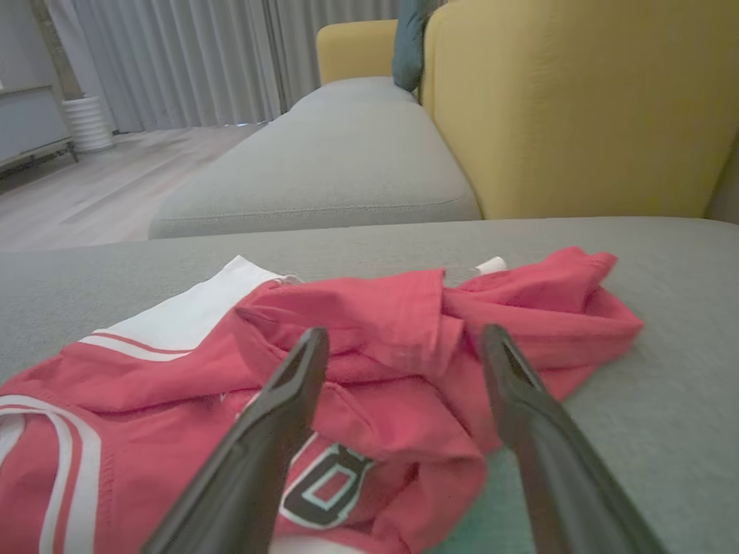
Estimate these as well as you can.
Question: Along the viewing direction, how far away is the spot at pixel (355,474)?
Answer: approx. 0.142 m

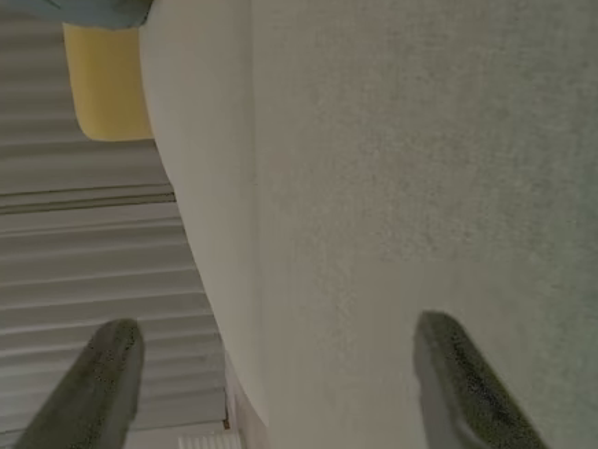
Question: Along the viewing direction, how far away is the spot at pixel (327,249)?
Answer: approx. 0.261 m

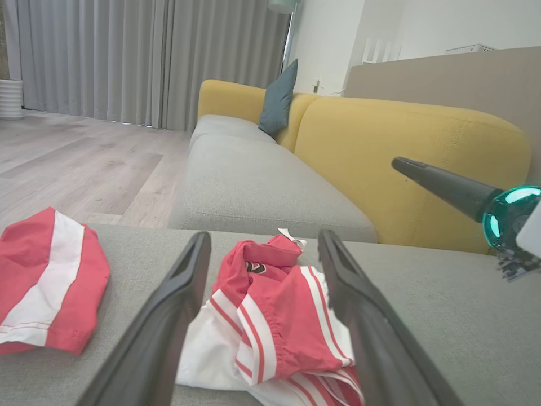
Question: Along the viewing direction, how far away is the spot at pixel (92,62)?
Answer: approx. 3.123 m

